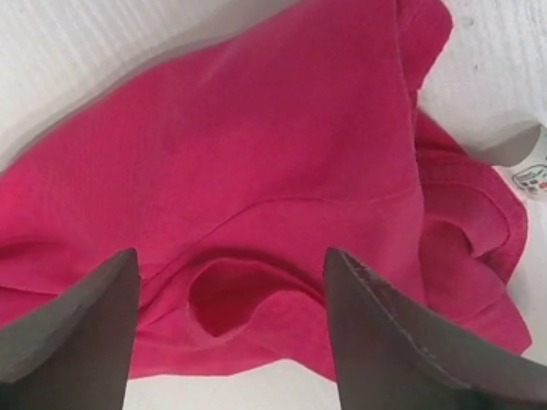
lateral correction for the small white label @ column 538, row 166: 116 mm to the right
the small white label @ column 538, row 166 forward distance from tips along the approach axis: 67 mm
